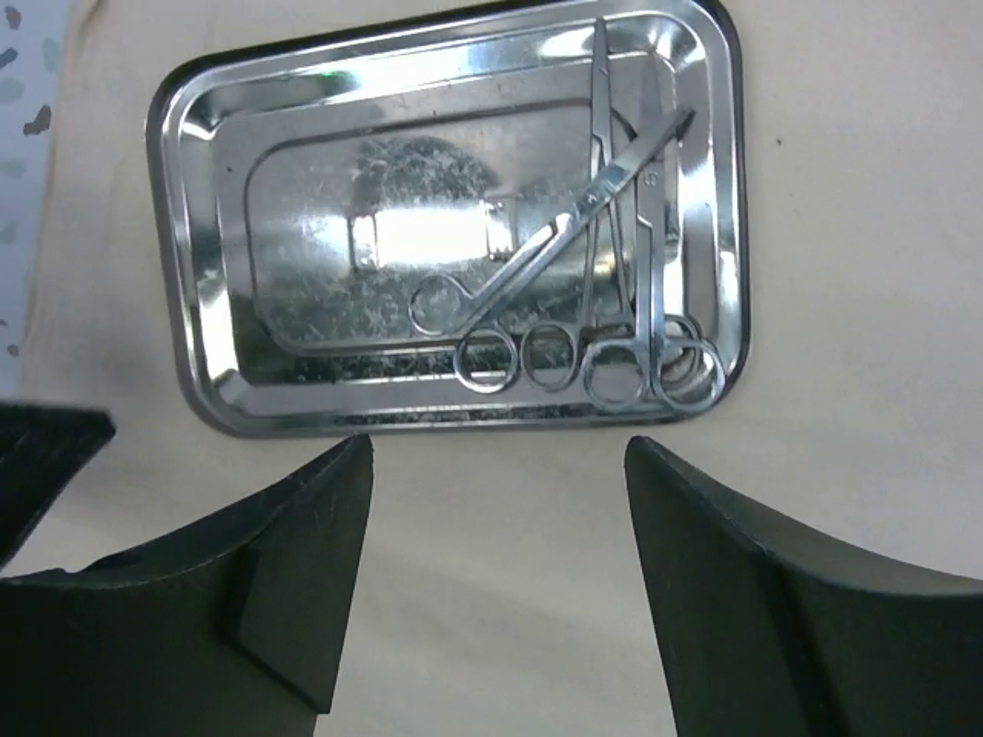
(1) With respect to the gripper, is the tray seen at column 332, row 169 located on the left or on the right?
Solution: left
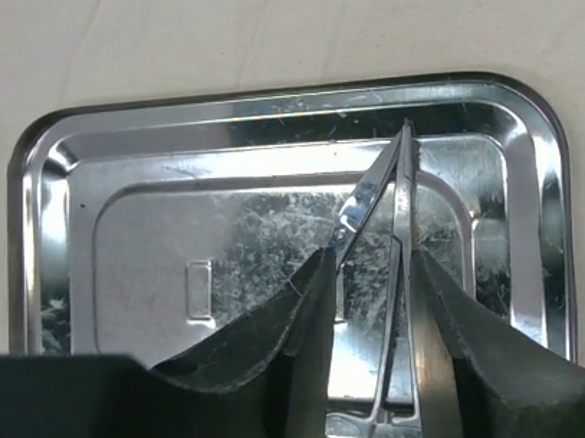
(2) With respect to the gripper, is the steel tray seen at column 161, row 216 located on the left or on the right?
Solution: left
